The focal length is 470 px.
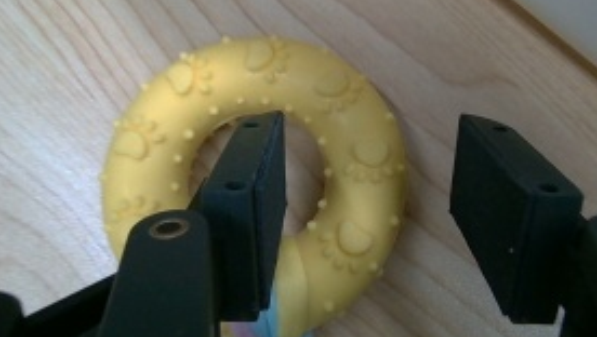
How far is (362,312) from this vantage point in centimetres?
11.6

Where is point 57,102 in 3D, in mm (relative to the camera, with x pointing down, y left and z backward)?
(-18, 64, -129)

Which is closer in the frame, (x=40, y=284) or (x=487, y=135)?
(x=487, y=135)

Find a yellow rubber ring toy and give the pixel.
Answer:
(351, 145)

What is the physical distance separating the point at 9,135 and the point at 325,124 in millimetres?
86

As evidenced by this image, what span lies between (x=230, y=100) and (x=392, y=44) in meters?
0.048

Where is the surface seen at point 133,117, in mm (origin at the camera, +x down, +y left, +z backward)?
(-11, 36, -107)

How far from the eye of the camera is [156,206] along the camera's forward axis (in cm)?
10.6

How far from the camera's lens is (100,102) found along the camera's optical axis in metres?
0.128

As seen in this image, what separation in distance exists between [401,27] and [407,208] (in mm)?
50

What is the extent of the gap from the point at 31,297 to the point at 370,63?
104mm

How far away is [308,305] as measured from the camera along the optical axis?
97 mm

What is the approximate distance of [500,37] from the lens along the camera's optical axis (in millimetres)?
124

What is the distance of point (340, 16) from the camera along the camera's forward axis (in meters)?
0.128

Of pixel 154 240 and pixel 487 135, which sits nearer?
pixel 154 240

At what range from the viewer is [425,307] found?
0.377ft

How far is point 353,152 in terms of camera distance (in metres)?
0.101
